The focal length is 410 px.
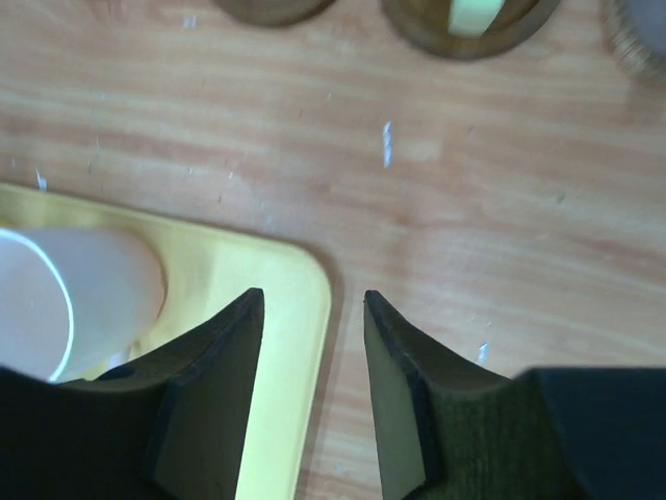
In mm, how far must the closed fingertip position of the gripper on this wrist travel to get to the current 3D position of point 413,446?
90

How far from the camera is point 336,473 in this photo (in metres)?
0.271

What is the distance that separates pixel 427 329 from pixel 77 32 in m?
0.315

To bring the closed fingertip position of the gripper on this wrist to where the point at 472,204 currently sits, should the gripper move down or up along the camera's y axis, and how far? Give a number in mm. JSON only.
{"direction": "up", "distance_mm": 45}

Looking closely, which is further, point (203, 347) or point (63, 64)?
point (63, 64)

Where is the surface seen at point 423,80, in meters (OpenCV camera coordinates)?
(0.056, -0.101, 0.245)

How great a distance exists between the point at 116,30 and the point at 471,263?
0.286 meters

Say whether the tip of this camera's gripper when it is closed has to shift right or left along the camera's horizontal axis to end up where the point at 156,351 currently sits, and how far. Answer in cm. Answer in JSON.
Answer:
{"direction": "left", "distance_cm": 3.2}

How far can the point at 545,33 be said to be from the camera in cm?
23.1

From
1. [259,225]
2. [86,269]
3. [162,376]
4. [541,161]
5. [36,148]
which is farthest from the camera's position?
[36,148]

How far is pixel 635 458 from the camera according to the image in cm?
2.9

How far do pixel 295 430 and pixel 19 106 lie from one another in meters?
0.307

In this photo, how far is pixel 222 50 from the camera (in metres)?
0.265

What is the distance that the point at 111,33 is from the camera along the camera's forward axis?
27.8cm

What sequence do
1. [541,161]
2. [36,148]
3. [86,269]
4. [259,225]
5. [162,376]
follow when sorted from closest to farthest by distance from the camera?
[162,376] → [86,269] → [541,161] → [259,225] → [36,148]

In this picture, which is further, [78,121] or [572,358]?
[78,121]

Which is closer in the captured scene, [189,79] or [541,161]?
[541,161]

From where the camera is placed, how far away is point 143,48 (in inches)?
10.81

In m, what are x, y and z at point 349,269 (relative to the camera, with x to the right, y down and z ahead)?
(0.012, 0.014, 0.261)

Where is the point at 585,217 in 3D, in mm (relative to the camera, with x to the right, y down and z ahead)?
(149, -18, 235)

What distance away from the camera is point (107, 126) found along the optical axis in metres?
0.283

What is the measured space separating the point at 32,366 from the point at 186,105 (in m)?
0.185

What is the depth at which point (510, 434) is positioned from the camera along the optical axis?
0.123 ft

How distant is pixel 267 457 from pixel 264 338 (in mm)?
84

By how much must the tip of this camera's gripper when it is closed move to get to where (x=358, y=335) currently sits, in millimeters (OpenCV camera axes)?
(25, 38, 114)

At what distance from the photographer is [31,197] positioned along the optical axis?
29.5 cm

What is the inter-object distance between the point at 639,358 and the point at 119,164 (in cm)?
35.7
